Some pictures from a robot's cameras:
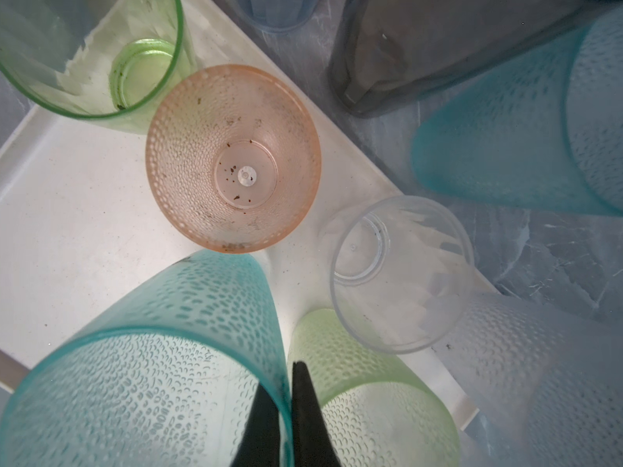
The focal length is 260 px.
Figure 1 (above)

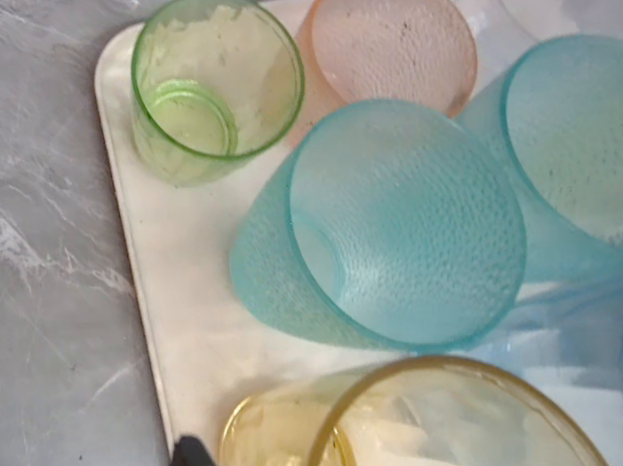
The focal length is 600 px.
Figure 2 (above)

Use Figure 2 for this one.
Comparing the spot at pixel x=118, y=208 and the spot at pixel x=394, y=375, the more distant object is the spot at pixel x=118, y=208.
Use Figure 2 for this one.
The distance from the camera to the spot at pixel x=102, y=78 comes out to 0.305 m.
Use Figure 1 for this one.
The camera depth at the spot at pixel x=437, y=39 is 0.091 m.
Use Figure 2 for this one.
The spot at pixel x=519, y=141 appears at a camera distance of 0.244 m.
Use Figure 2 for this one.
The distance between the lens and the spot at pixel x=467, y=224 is 0.236 m.
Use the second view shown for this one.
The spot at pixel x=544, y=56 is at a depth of 0.256 m.
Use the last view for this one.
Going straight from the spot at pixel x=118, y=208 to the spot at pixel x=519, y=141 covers 0.176 m.
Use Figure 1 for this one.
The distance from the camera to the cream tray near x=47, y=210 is 0.162 m.
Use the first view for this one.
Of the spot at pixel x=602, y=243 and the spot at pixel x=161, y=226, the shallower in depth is the spot at pixel x=161, y=226.
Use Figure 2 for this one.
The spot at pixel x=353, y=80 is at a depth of 0.270 m.
